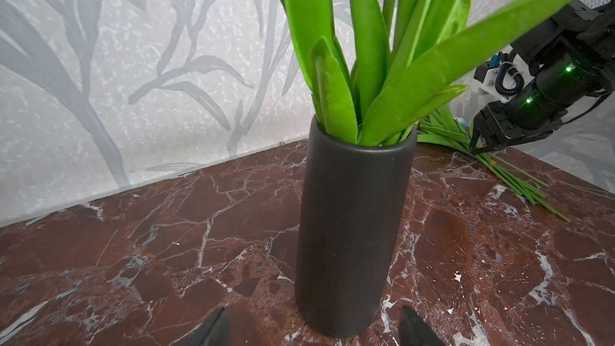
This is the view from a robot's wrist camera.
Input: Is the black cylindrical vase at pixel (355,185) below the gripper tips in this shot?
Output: Nope.
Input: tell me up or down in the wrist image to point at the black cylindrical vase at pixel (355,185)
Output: Camera frame says up.
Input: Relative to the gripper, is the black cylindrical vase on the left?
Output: Nope
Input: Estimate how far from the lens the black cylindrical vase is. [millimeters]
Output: About 158 mm.
